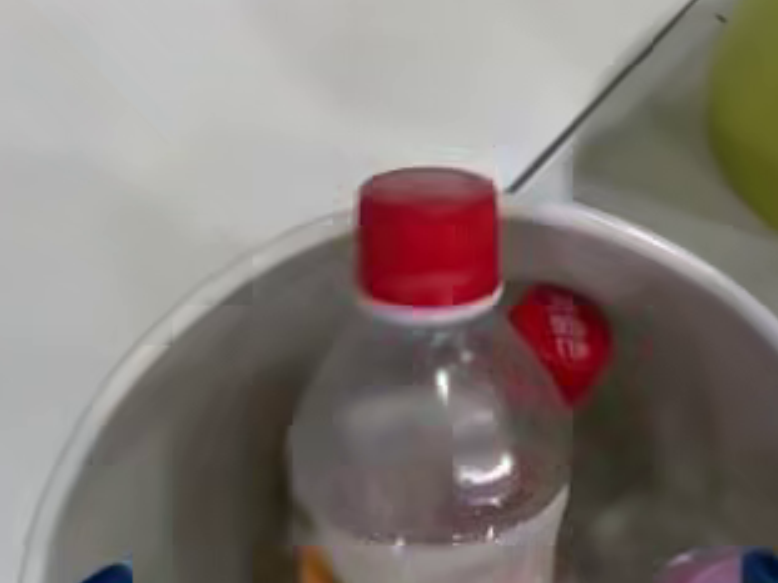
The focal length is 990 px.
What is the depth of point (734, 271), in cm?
46.8
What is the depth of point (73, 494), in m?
0.228
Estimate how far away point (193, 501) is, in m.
0.289
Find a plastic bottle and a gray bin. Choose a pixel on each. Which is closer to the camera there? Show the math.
Plastic bottle: at (426, 554), depth ≈ 21.8 cm
Gray bin: at (153, 406), depth ≈ 24.7 cm
Comparison: 21.8 < 24.7
Closer to the camera: plastic bottle
